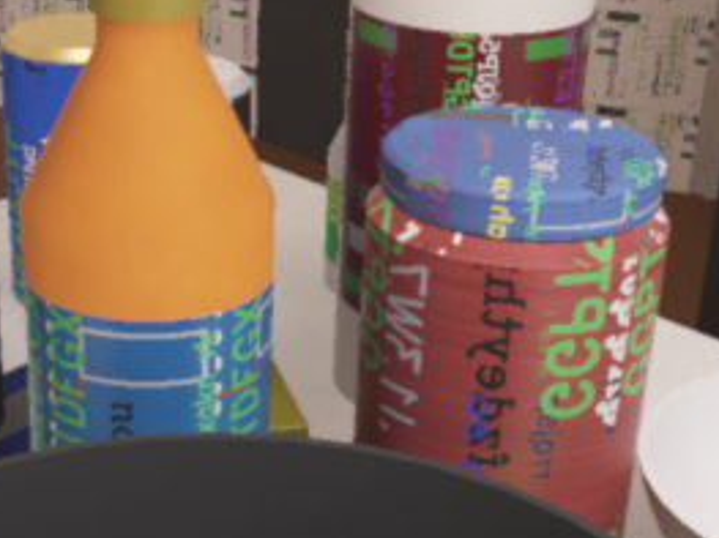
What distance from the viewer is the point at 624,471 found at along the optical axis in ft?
1.59

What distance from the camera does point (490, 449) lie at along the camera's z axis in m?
0.46

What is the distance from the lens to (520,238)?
1.431 feet

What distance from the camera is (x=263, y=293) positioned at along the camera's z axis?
423 mm
